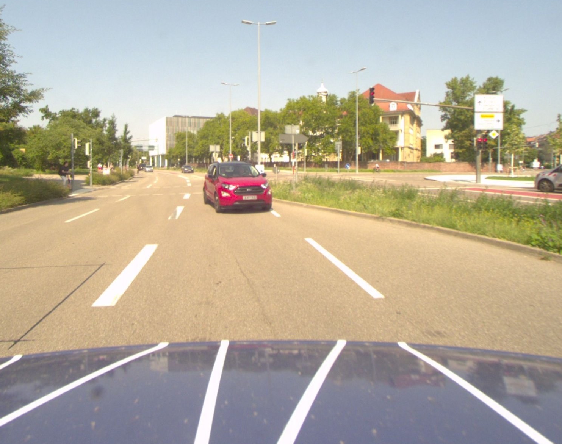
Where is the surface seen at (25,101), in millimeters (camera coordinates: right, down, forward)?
(-9188, -4216, 10617)

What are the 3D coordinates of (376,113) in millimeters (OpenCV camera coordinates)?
(21233, -25066, 80503)

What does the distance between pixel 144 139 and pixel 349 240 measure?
47.7m

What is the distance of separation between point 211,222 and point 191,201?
5.68m

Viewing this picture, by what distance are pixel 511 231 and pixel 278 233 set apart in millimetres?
4484

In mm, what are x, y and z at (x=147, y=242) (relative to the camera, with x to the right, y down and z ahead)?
(-2926, 460, 7254)

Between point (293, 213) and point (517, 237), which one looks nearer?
point (517, 237)

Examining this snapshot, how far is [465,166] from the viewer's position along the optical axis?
81.1 metres

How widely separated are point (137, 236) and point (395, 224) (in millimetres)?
6234

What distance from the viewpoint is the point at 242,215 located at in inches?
441

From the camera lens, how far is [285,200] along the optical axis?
1343cm

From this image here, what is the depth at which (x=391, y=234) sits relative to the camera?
27.9ft

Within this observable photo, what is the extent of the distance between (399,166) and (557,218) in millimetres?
78517

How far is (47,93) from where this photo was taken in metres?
11.1

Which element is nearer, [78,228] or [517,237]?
[517,237]

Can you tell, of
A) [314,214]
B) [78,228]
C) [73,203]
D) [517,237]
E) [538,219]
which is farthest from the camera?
[73,203]

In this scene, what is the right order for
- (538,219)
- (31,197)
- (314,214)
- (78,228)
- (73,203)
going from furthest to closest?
(73,203) → (31,197) → (314,214) → (78,228) → (538,219)

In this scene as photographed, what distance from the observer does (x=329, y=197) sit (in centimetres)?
1394

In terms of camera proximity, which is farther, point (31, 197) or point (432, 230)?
point (31, 197)

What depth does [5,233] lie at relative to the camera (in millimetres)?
8168

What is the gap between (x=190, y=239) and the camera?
758 centimetres

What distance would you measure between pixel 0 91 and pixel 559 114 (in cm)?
3913

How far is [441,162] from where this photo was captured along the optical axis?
80.3 meters
